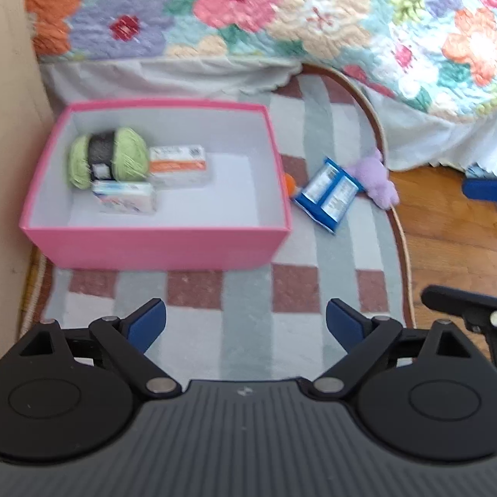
Laying a cloth over one half of the frame, right or left, which half leaves the blue wipes pack uncovered?
Answer:
Left.
Which half of the photo, left or right, would you crop off to get rid of the purple plush toy?
Answer:
Right.
